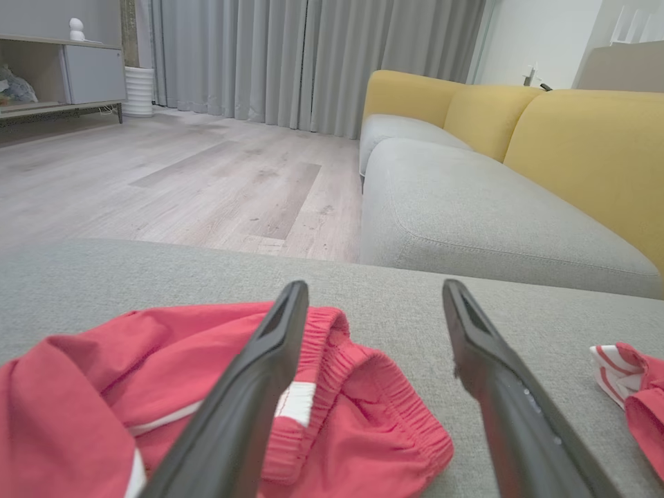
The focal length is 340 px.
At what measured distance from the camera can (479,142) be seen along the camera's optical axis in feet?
5.59

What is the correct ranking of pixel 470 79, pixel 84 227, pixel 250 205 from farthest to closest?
pixel 470 79, pixel 250 205, pixel 84 227

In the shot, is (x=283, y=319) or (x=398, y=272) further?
(x=398, y=272)

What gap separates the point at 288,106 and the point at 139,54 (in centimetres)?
123.1

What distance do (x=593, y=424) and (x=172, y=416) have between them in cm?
23.2

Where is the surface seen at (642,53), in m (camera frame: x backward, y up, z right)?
(-1.107, 0.732, 1.142)

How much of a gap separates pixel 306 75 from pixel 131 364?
3530mm

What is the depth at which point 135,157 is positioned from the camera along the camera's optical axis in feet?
6.21

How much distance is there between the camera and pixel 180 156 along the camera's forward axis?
1.99 meters

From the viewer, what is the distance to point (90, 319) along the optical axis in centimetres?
24.6

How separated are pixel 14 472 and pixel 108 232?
3.881ft

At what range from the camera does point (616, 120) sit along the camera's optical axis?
0.82 meters

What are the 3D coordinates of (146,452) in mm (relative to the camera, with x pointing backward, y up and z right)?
(-134, -79, -72)

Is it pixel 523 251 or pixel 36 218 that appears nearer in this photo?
pixel 523 251

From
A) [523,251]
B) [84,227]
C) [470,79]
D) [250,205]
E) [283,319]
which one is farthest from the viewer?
[470,79]

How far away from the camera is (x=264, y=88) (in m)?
3.35

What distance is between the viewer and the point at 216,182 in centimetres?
168.7

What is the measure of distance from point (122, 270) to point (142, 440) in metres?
0.21

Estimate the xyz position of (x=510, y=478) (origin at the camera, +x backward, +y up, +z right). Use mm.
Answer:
(-62, -47, 36)

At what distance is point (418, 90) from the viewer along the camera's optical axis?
2542mm

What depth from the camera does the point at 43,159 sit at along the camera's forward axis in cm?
167.3

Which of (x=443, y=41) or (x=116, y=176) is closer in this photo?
(x=116, y=176)

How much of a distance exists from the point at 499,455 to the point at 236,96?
3.75 meters
